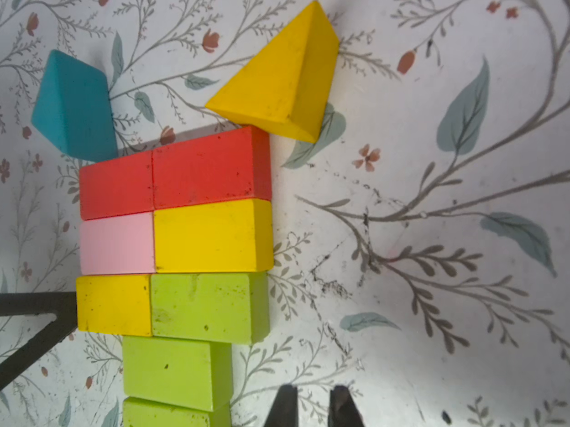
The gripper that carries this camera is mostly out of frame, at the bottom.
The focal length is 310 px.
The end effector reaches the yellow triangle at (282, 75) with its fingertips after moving 1 centimetre to the left, 9 centimetres up and 6 centimetres forward.
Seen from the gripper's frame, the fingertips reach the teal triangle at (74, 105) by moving 13 centimetres to the left, 7 centimetres up and 12 centimetres forward.
